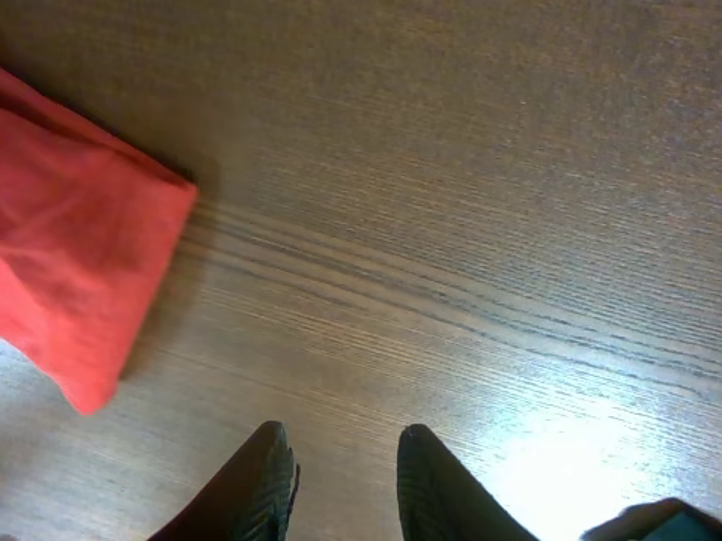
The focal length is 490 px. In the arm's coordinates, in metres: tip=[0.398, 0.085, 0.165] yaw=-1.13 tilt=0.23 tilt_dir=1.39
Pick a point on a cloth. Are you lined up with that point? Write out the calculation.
Cloth: pixel (26, 205)
Spot straight below the gripper: (404, 240)
Offset right in the image ~ -0.207 m
Offset up in the image ~ 0.017 m
Image right, in the arm's axes = (cos(yaw), sin(yaw)) = (cos(-1.13), sin(-1.13)) = (0.427, -0.904)
Image up, in the arm's axes = (-sin(yaw), cos(yaw)) = (0.904, 0.427)
Move = offset right * image right + offset up * image up = -0.207 * (0.427, -0.904) + 0.017 * (0.904, 0.427) = (-0.073, 0.194) m
Goal = tip + move = (0.398, 0.085) + (-0.073, 0.194) = (0.325, 0.279) m
Length of the move = sqrt((-0.073)**2 + 0.194**2) = 0.207 m
Lined up (within 0.02 m)? 0.207 >= 0.02, so no
